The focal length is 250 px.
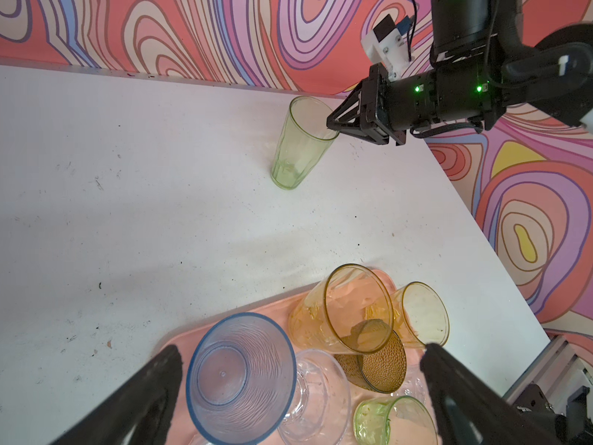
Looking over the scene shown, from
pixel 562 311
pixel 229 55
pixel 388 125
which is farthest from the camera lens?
pixel 562 311

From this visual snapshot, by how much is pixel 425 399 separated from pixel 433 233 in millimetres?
326

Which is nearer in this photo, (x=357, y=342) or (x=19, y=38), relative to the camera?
(x=357, y=342)

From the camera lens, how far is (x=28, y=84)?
37.6 centimetres

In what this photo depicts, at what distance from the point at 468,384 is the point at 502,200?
782 mm

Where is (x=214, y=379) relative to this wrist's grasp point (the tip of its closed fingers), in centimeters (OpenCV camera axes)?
(-9.8, 12.3, 20.5)

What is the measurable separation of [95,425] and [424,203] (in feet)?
2.190

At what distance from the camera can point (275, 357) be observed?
0.781ft

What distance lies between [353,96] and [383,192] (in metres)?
0.281

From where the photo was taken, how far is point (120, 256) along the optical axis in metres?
0.323

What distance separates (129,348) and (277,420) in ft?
0.657

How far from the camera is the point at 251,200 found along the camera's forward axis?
429 mm

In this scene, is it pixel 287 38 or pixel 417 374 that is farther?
pixel 287 38

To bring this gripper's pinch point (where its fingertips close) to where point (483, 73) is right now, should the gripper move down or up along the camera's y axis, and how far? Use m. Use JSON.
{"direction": "up", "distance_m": 0.184}

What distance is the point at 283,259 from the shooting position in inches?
15.95

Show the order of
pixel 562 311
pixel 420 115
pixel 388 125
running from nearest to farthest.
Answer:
pixel 420 115, pixel 388 125, pixel 562 311

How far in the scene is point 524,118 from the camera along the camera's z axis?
0.590 meters

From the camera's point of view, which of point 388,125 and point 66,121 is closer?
point 388,125

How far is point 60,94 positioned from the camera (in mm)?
388

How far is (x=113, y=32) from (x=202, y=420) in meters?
0.547

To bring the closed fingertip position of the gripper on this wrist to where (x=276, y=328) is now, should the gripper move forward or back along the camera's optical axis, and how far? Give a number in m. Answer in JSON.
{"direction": "forward", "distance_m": 0.121}

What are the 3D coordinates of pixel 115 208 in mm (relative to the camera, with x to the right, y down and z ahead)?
(-247, -19, 345)

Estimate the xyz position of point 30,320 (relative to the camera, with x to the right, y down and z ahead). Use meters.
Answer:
(-0.276, 0.095, 0.268)

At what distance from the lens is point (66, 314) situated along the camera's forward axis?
0.921ft

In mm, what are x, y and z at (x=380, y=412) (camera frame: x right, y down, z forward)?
(97, 205, 290)

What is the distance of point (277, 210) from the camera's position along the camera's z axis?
44.1 centimetres

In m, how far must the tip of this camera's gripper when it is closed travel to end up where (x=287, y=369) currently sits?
0.140
